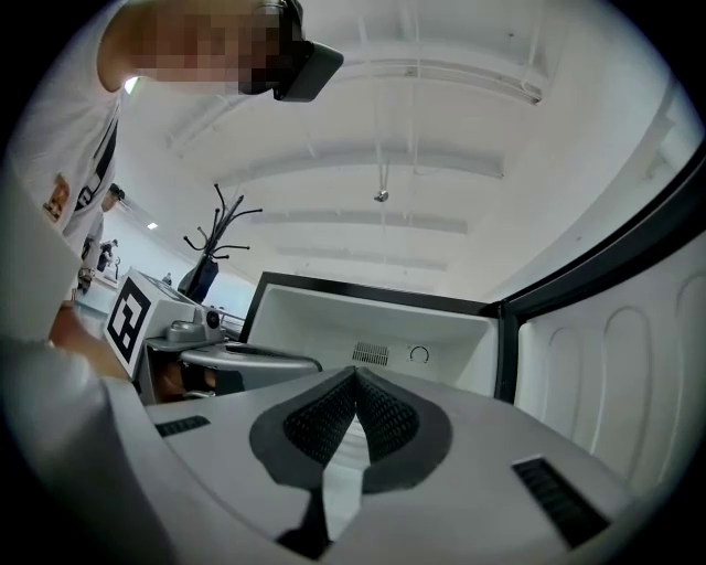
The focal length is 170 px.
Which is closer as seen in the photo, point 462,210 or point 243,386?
point 243,386

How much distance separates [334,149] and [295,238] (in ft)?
10.181

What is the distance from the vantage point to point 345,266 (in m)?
5.623

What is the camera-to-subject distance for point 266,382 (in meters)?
0.091

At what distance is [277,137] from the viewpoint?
2341mm

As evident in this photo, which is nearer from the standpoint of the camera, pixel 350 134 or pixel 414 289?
pixel 350 134

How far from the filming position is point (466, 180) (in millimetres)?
2384

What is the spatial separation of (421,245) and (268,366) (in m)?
4.538

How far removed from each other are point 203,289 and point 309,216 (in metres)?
3.786

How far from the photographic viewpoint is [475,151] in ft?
6.236

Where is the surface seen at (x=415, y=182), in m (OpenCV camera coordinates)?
(1.131, -1.884, 2.748)

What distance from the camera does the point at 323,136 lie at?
7.528 ft

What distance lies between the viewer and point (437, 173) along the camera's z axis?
2.464 meters

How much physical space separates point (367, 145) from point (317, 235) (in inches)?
112.18

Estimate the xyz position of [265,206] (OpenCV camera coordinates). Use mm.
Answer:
(-2463, -2098, 4032)

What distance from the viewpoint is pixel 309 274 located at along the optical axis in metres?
6.383

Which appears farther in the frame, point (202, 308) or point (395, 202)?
point (395, 202)
